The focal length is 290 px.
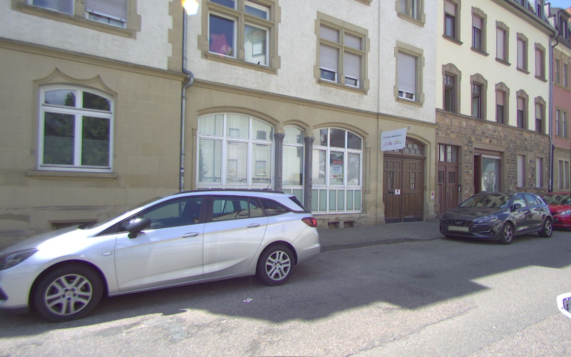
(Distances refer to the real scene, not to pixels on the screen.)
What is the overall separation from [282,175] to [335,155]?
2.18 metres

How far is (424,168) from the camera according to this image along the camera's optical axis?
42.6 ft

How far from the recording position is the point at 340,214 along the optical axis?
10453mm

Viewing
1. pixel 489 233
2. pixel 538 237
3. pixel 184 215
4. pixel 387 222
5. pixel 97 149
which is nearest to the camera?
pixel 184 215

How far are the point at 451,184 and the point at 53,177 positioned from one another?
1530 centimetres

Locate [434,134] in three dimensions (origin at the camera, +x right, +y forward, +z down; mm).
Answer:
(6656, 13271, -2003)

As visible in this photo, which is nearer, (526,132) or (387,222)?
(387,222)

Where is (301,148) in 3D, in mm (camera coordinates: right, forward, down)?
(477, 10018, -1066)

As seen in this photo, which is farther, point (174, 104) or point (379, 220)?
point (379, 220)

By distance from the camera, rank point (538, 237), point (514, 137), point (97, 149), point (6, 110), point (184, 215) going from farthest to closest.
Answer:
point (514, 137)
point (538, 237)
point (97, 149)
point (6, 110)
point (184, 215)

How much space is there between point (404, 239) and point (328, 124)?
14.9 feet

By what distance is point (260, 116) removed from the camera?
915 centimetres

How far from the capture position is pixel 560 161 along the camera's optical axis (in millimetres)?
20489

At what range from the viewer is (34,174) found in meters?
6.14

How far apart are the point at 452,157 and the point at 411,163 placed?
3344 mm

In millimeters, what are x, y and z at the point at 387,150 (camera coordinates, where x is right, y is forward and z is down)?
(4091, 12027, -1189)

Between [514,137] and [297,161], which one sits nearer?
[297,161]

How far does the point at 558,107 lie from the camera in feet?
66.5

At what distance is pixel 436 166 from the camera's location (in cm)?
1363

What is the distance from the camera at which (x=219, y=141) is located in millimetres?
8589

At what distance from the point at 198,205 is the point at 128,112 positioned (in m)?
4.27

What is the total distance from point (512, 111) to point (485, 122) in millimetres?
3115

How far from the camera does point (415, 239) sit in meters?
8.66
